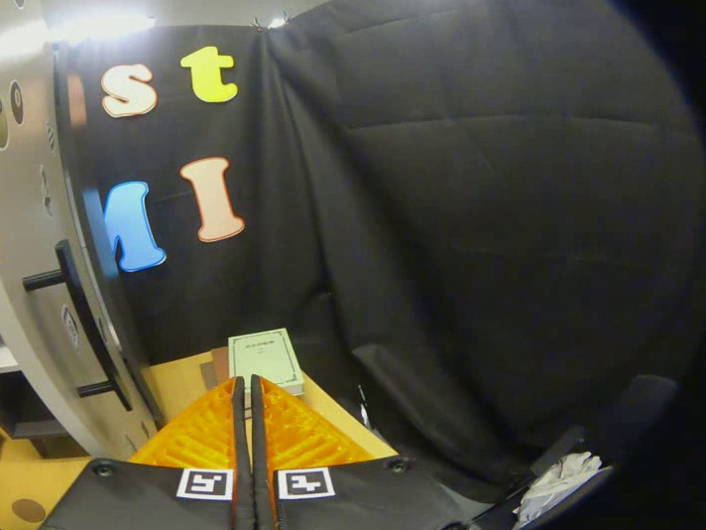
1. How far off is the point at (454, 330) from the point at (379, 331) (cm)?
27.1 cm.
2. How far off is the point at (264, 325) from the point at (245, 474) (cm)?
112.7 cm.
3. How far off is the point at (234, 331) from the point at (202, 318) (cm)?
13.6 cm.
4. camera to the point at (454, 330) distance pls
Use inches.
36.8 in.
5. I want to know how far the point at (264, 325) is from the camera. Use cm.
113.4 cm.
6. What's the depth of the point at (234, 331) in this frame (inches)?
41.5 in.
